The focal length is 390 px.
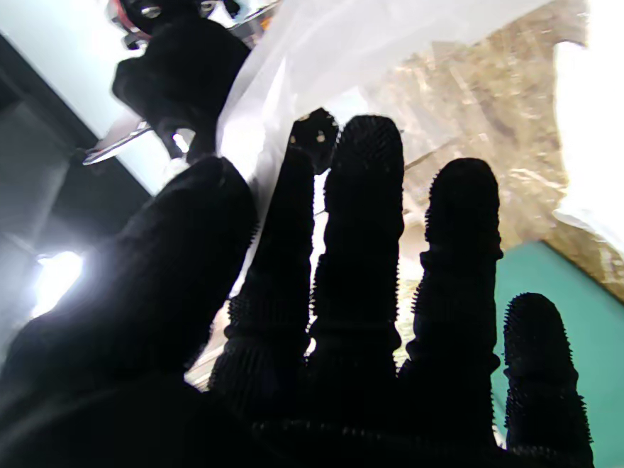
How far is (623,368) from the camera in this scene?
0.29 meters

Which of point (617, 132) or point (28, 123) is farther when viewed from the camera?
point (28, 123)

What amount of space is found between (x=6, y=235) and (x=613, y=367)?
3353 mm

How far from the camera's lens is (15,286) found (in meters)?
2.62

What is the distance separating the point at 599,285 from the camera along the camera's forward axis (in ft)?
1.16

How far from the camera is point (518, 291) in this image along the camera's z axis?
0.38 metres

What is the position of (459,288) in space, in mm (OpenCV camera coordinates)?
(44, 16, 113)

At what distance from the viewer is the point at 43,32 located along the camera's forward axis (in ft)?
9.93

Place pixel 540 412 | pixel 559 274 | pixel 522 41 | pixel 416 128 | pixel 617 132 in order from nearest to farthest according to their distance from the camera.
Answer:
pixel 540 412
pixel 617 132
pixel 522 41
pixel 559 274
pixel 416 128

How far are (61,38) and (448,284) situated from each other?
384.3cm

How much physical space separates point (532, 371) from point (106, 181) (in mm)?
3676

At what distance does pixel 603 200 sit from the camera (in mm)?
287

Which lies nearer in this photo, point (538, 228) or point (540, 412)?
point (540, 412)

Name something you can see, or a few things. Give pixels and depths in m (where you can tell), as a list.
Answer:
- held glove (360, 38)
- container (595, 379): 0.297 m

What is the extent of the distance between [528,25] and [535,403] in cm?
26.7

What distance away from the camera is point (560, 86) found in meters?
0.27

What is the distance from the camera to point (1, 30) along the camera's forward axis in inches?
120.13

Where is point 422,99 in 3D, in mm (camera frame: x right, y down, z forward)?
(152, -184, 531)
